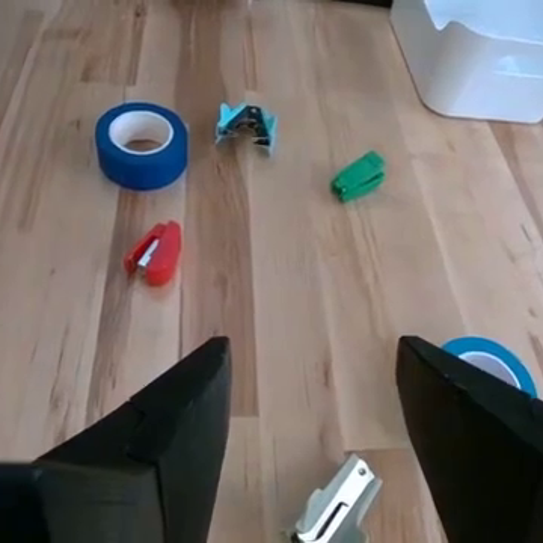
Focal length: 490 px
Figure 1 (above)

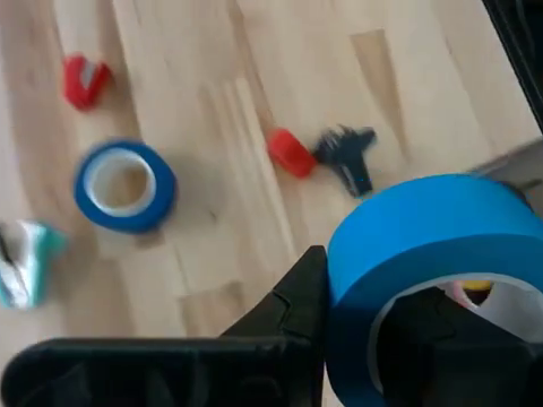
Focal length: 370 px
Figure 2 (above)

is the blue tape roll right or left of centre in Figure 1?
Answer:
left
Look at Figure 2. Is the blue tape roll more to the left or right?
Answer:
left
